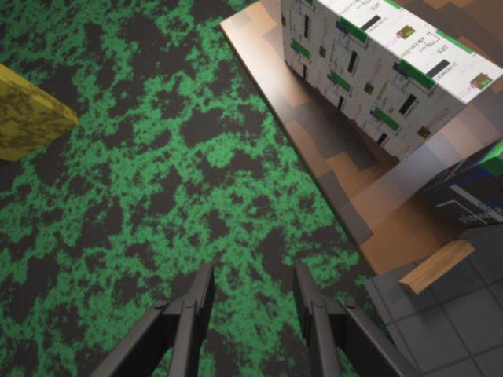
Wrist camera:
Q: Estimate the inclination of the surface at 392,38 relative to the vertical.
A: 90 degrees
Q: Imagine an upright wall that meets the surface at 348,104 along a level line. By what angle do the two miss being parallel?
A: 0 degrees
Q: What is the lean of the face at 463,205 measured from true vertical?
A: 0 degrees
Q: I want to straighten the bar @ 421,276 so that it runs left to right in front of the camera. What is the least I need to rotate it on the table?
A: 36 degrees
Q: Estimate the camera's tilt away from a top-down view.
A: 19 degrees
